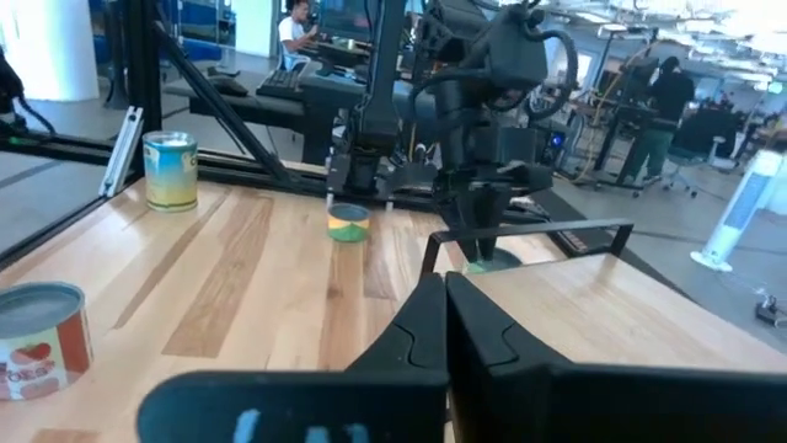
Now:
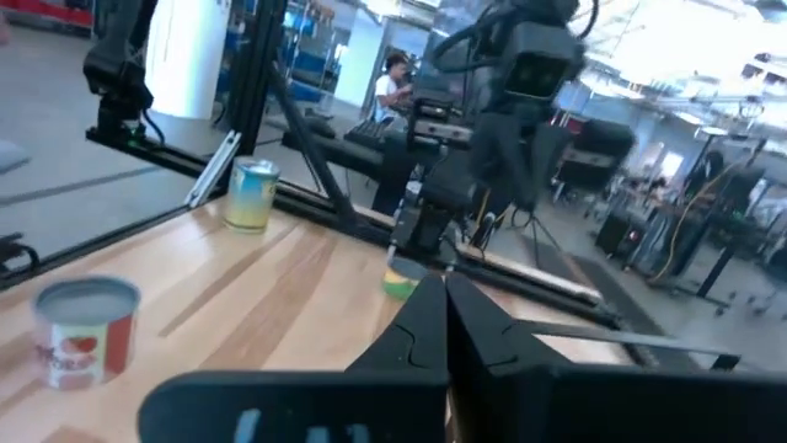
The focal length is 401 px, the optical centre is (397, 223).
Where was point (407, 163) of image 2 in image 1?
[329, 109]
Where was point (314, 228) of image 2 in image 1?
[247, 192]
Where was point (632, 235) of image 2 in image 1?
[555, 141]
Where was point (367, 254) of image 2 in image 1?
[306, 206]
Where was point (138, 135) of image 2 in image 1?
[19, 130]
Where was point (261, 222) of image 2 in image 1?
[190, 196]
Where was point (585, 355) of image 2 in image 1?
[522, 255]
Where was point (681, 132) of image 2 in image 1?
[586, 32]
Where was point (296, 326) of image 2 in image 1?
[252, 288]
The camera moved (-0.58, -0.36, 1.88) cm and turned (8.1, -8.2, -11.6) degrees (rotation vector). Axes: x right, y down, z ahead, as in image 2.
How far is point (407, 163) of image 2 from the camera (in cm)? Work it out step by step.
Match in image 1: (329, 109)
Lens distortion: small
With the camera's turn undone = (329, 109) rotated by (-8.1, 8.2, 11.6) degrees = (406, 164)
Shift in x = 406 - 407 = -1 px, too small to triangulate
Depth by eye: about 111.2 cm
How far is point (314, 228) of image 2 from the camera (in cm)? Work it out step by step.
Match in image 1: (247, 192)
Lens distortion: small
With the camera's turn undone = (247, 192) rotated by (-8.1, 8.2, 11.6) degrees = (313, 226)
Shift in y = 226 - 228 = -2 px, too small to triangulate
Depth by eye: about 69.1 cm
